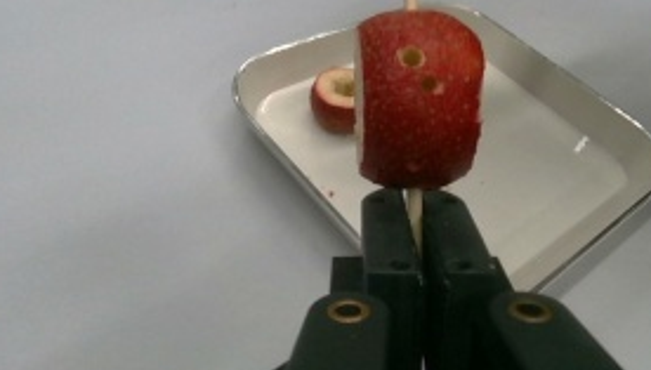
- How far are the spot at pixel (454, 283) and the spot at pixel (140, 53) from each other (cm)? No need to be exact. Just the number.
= 22
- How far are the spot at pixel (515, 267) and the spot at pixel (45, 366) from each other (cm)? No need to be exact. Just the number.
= 16
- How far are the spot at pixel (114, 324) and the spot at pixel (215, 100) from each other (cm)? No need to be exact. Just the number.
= 11
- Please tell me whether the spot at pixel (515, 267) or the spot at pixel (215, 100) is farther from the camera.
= spot at pixel (215, 100)
